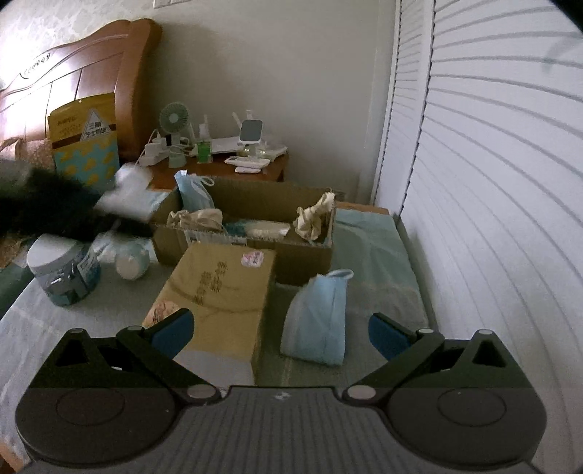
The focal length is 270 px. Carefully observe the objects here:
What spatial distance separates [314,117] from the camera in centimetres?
86.3

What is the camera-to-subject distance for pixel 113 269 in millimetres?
326

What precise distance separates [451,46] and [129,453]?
1.466ft

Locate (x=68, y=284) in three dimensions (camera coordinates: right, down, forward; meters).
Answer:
(-0.264, 0.042, 0.258)

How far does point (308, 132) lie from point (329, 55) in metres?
0.297

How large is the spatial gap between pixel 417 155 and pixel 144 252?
1.461 ft

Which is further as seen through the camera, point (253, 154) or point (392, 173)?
point (253, 154)

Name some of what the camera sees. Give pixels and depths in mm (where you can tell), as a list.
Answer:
- small fan (174, 119): 723 mm
- bed (33, 321)
- blue mask (193, 193): 355 mm

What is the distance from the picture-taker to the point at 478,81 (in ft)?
0.622

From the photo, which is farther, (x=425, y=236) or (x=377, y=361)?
(x=425, y=236)

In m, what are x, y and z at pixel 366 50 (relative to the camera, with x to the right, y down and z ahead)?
(0.278, -0.663, 0.685)

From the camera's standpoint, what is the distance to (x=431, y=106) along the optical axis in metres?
0.332

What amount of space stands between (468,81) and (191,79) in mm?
936

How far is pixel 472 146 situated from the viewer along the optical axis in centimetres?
22.5

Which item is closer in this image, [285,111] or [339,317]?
[339,317]

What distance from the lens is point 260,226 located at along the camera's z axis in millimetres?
386

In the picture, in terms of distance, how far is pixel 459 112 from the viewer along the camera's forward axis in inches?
9.71

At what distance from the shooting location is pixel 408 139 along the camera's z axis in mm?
554
